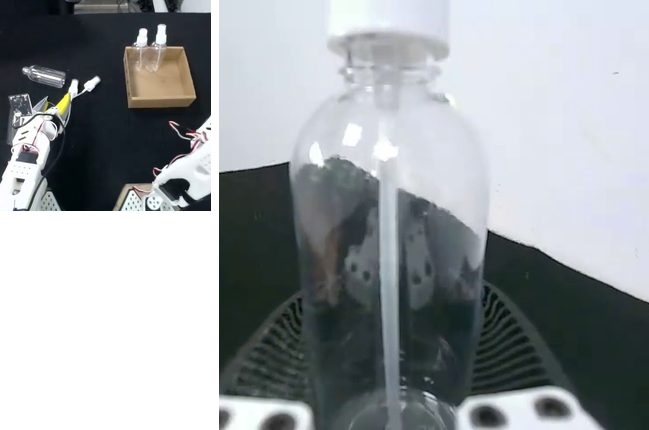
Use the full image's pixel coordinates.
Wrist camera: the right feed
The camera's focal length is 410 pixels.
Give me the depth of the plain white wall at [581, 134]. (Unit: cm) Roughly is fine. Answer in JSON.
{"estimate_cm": 35}
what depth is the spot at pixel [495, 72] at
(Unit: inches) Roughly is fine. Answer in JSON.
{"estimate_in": 15}
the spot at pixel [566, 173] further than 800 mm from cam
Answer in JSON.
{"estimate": false}
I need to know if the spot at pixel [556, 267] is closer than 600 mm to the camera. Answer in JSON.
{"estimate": true}
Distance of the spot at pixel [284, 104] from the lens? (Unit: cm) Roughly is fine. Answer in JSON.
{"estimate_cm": 59}
